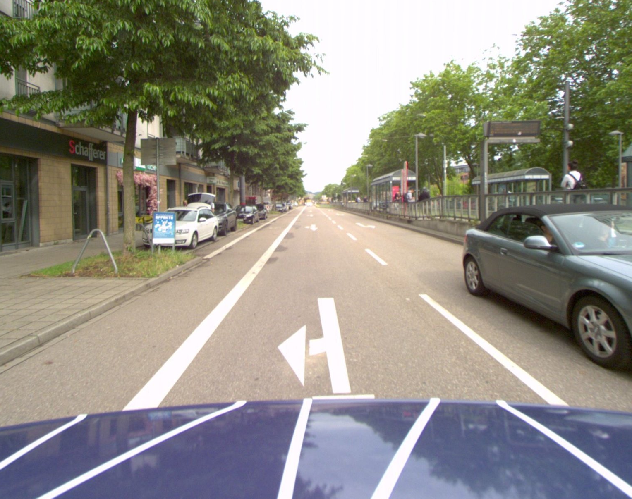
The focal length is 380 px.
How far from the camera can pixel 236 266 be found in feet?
34.2

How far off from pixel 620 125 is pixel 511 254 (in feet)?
111

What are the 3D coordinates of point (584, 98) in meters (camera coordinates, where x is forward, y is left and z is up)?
(32.13, -23.43, 13.18)

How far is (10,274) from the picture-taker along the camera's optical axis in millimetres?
8674

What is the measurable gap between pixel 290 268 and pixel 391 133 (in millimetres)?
52329

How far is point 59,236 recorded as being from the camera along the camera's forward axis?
43.4 ft

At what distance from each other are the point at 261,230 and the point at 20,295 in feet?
52.1

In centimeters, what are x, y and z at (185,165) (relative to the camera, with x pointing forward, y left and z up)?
(2624, 934, 600)

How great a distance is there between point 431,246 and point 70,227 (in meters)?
13.2

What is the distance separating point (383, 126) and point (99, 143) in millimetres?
51224

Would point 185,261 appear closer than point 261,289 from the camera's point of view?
No

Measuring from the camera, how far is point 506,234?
5.57 meters

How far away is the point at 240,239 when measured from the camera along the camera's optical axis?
17.5 m

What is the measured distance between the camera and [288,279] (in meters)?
8.55

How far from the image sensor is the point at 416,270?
8994 mm

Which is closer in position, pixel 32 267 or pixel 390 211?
pixel 32 267

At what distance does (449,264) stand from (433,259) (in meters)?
0.74

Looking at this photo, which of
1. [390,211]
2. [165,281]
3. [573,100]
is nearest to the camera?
[165,281]

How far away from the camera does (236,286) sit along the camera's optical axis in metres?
7.90

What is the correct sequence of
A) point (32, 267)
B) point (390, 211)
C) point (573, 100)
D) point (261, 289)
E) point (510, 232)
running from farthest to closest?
1. point (573, 100)
2. point (390, 211)
3. point (32, 267)
4. point (261, 289)
5. point (510, 232)

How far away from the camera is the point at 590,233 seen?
483 centimetres

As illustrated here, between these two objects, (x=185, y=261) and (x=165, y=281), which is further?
(x=185, y=261)

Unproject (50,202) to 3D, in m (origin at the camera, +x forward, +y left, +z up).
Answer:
(12.69, 9.15, 1.64)
